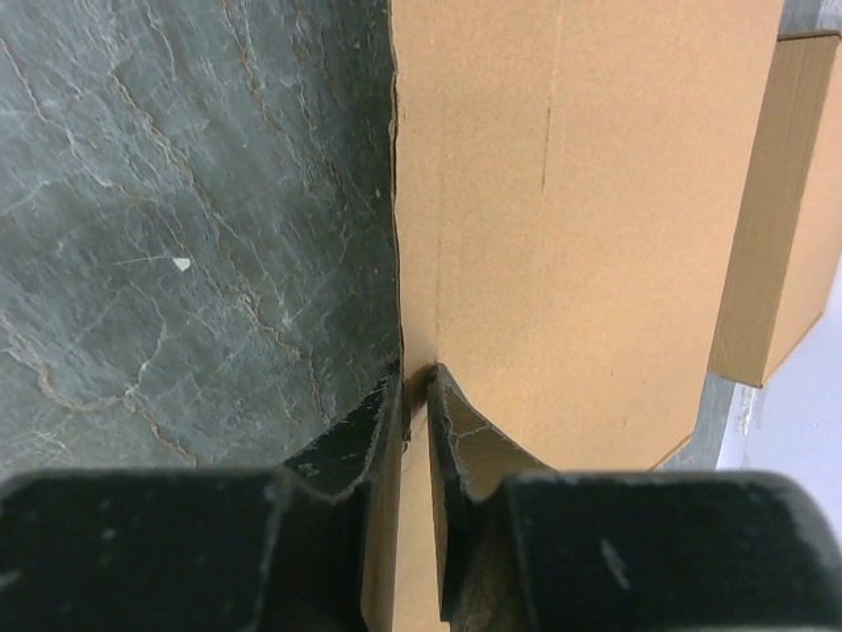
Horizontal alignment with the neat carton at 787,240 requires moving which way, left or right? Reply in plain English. The lateral correction needed for the neat carton at 787,240 is to the right.
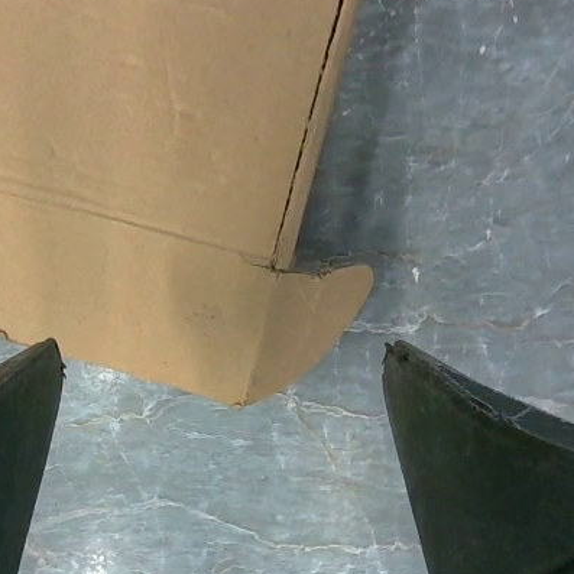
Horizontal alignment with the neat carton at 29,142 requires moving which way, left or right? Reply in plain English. The lateral correction needed for the neat carton at 29,142 is to the left.
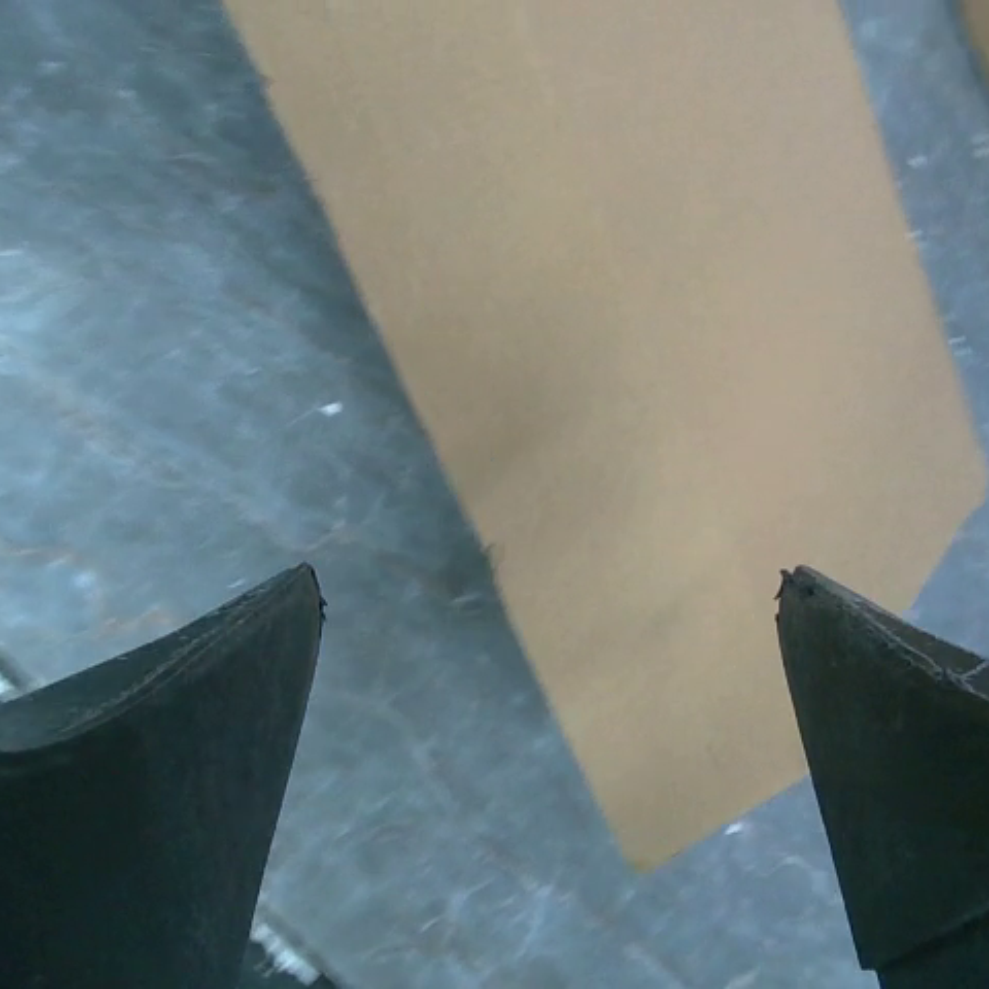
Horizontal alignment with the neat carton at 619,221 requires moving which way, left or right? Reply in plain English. The lateral correction needed for the neat carton at 619,221 is to the right.
